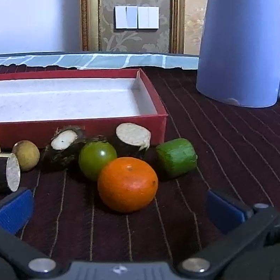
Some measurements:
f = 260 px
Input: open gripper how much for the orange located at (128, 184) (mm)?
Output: 43
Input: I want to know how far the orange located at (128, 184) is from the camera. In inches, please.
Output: 6.7
